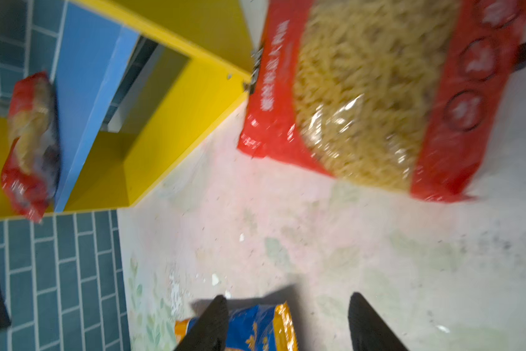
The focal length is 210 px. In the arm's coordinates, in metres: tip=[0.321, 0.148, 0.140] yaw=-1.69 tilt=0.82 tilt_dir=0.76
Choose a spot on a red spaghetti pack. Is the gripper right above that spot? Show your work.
Red spaghetti pack: at (384, 69)
Spot straight below the gripper: (282, 305)
Error right in the image: about 0.023 m
Error up in the image: about 0.124 m
Image right, in the arm's axes = (cos(yaw), sin(yaw)) = (cos(-1.69), sin(-1.69)) = (-0.119, -0.993)
Image up, in the arm's axes = (-sin(yaw), cos(yaw)) = (0.993, -0.119)
Move = error right * image right + error up * image up = 0.023 * (-0.119, -0.993) + 0.124 * (0.993, -0.119) = (0.120, -0.038) m
Goal = tip + move = (0.321, 0.148) + (0.120, -0.038) = (0.441, 0.110) m
Distance to move = sqrt(0.120^2 + (-0.038)^2) = 0.126 m
Lined up (within 0.02 m)? 0.126 >= 0.02, so no
